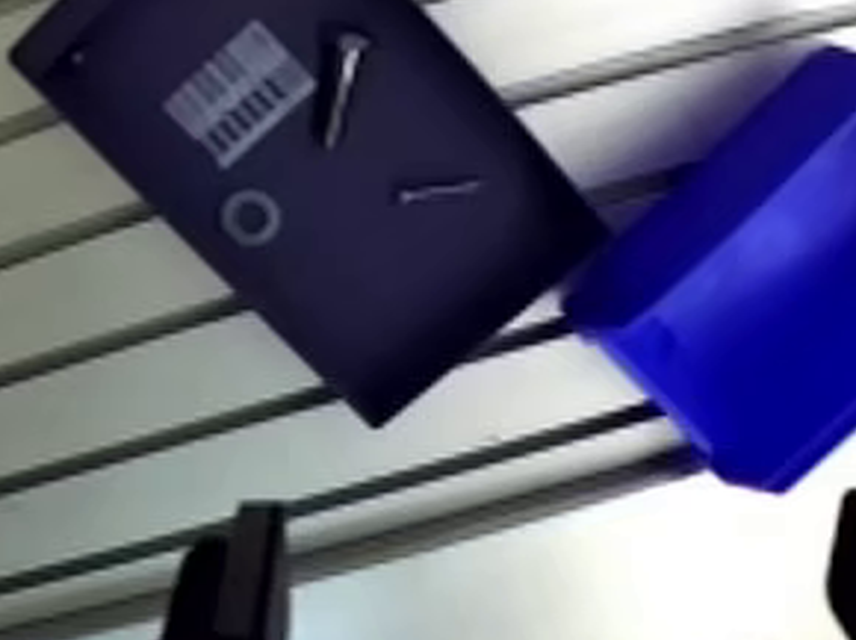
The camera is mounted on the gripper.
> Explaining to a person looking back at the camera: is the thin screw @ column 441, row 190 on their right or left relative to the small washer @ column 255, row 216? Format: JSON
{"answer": "left"}
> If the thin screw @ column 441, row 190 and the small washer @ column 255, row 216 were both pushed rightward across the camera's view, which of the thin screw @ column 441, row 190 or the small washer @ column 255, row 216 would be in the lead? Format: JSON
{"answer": "the thin screw"}
